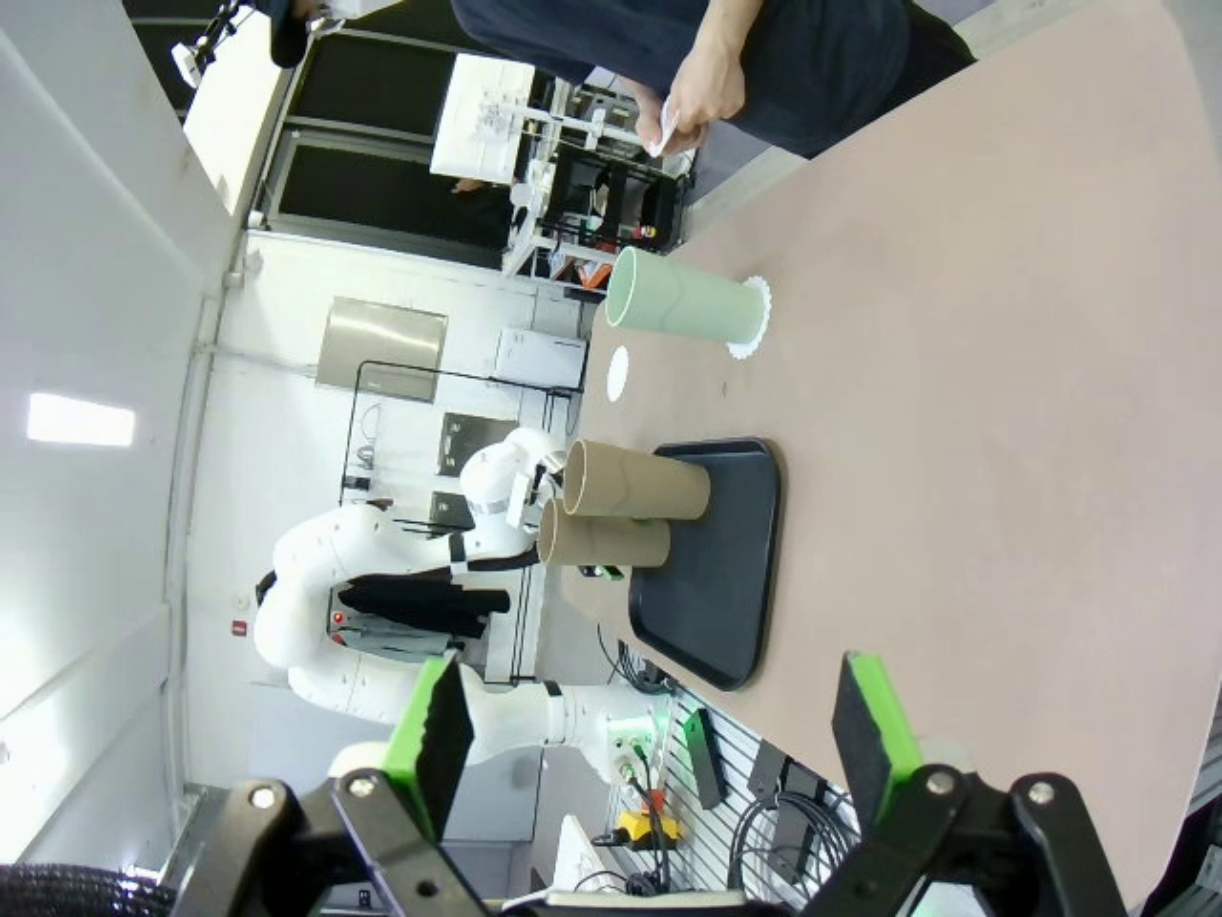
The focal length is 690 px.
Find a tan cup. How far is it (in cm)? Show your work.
Position in the image: (608, 478)
Edge pixels: (565, 476), (710, 485)
Size in the image = sqrt((710 - 565)**2 + (485 - 476)**2) = 145 px
Physical size ~ 17.0 cm
Distance = focal length * physical size / size in the image = 690 * 17.0 / 145 = 80.9 cm
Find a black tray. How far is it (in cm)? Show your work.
Position in the image: (697, 610)
Edge pixels: (690, 669), (719, 442)
Size in the image = sqrt((719 - 690)**2 + (669 - 442)**2) = 229 px
Physical size ~ 26.6 cm
Distance = focal length * physical size / size in the image = 690 * 26.6 / 229 = 80.1 cm
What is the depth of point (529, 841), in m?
4.585
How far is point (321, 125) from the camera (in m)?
4.210
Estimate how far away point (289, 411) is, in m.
4.199
